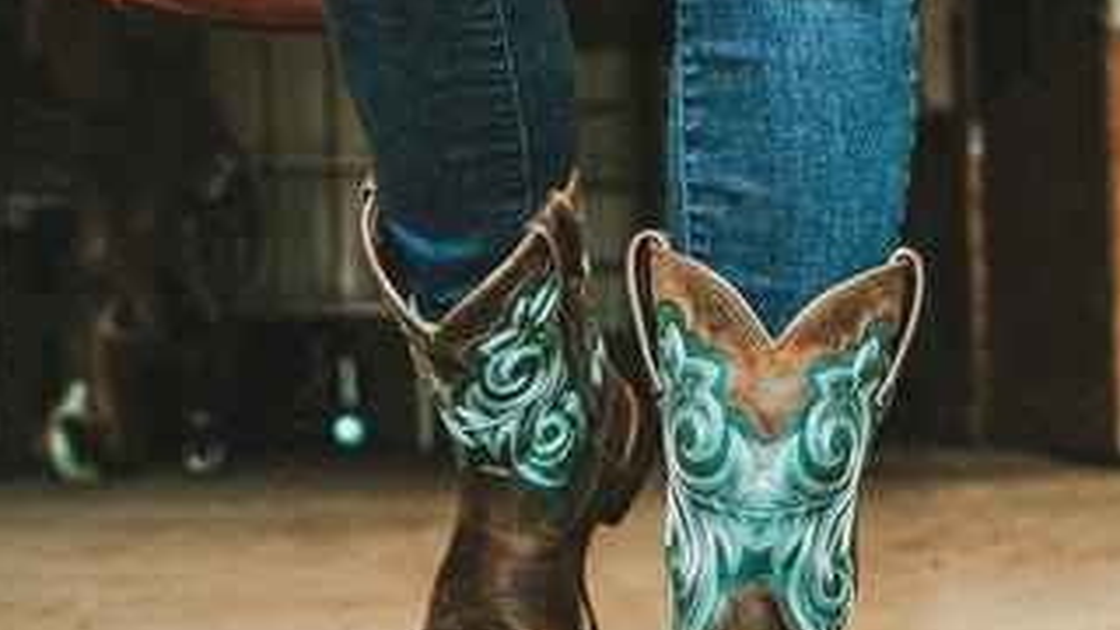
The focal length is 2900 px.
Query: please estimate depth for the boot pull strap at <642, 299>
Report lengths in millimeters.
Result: ~1324 mm.
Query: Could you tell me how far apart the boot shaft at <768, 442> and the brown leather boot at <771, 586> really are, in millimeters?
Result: ~62 mm.
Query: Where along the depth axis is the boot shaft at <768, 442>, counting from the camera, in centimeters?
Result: ~126.3 cm.
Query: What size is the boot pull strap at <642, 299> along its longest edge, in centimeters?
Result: ~7.6 cm.
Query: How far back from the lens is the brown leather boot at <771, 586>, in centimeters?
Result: ~126.3 cm.
